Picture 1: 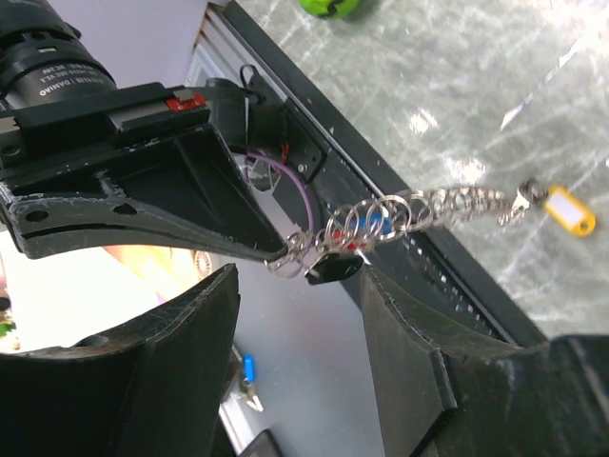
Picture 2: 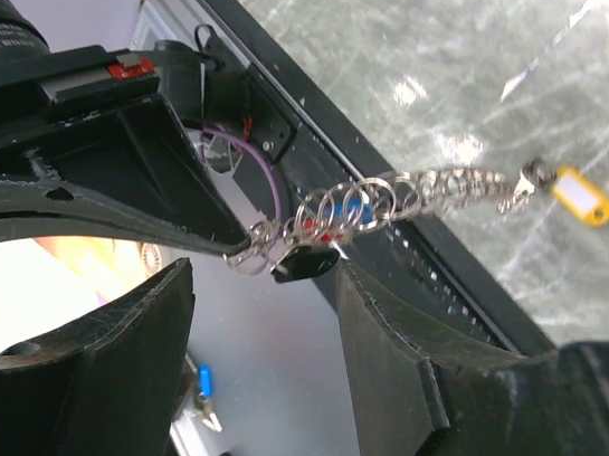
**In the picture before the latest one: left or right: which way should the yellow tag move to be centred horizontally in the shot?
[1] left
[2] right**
1

